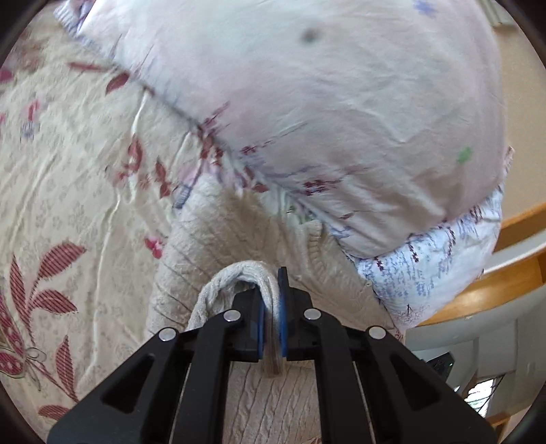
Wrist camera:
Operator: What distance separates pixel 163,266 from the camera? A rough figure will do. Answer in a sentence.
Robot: Pixel 163,266 lies at roughly 0.11 metres from the camera.
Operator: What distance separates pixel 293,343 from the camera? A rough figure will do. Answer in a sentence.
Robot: Pixel 293,343 lies at roughly 0.06 metres from the camera.
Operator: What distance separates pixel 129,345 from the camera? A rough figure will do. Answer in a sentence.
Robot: Pixel 129,345 lies at roughly 0.08 metres from the camera.
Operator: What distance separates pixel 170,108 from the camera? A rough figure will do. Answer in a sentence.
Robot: Pixel 170,108 lies at roughly 0.14 metres from the camera.
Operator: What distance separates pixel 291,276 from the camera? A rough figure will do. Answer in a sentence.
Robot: Pixel 291,276 lies at roughly 0.19 metres from the camera.
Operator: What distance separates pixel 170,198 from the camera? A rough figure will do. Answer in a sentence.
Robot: Pixel 170,198 lies at roughly 0.13 metres from the camera.
